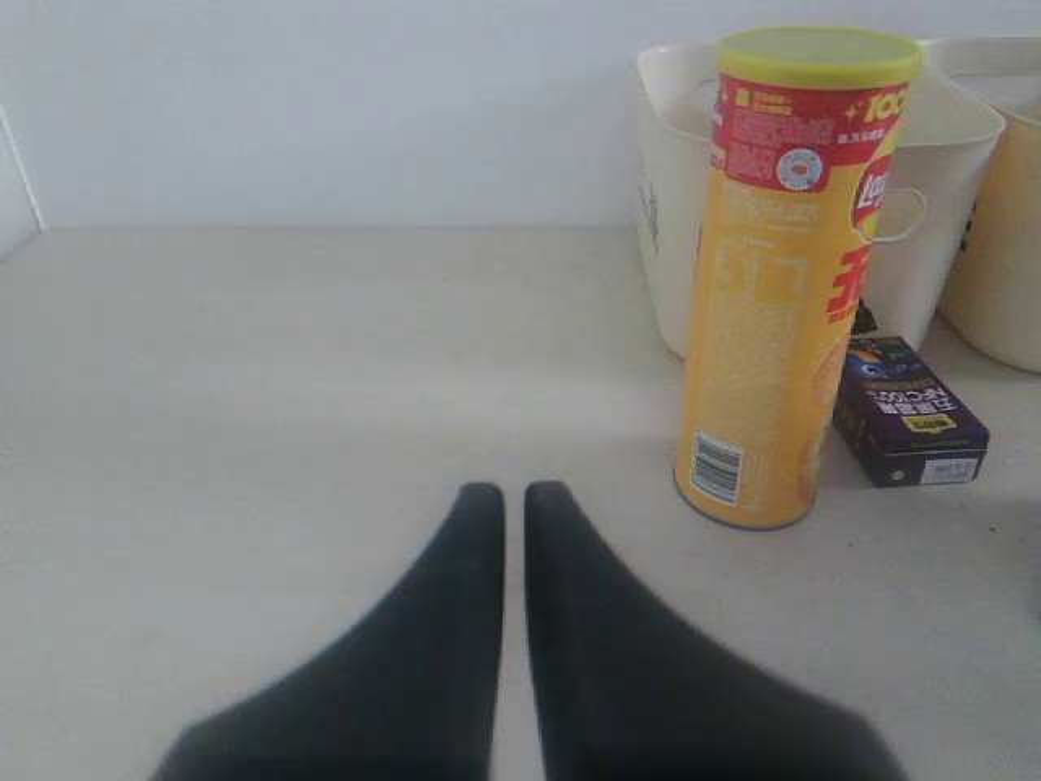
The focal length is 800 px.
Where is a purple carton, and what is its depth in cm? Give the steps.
Pixel: (913, 435)
Edge pixels: (857, 460), (941, 382)
Size in the image = √((941 − 857)² + (460 − 382)²) = 115 px
Physical size ≈ 5.7 cm
Distance from the camera = focal length × physical size ÷ size in the image = 800 × 5.7 ÷ 115 = 39.7 cm
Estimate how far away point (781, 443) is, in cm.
34.0
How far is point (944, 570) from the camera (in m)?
0.344
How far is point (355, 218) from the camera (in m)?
0.682
